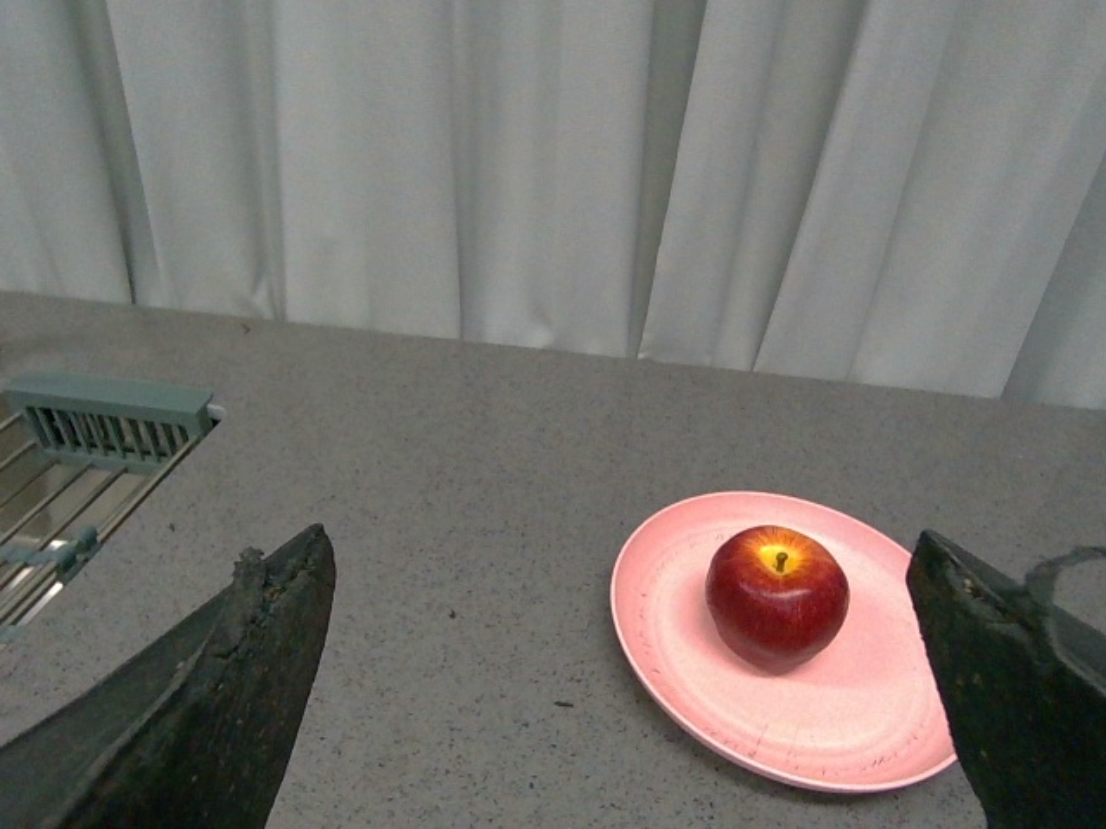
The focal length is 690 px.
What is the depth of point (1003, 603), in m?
0.08
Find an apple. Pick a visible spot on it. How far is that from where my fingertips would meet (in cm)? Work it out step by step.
Where the fingertips would meet: at (622, 550), depth: about 10.2 cm
Apple: at (776, 596), depth: about 38.5 cm
Forward = object depth - fingertip depth = 38.5 - 10.2 = 28.3 cm
Right of the fingertips: about 11.5 cm
Down from the fingertips: about 7.8 cm
Straight-line distance = sqrt(forward^2 + right^2 + down^2) = sqrt(28.3^2 + 11.5^2 + 7.8^2) = 31.5 cm
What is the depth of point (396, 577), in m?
0.48
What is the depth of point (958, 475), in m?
0.61
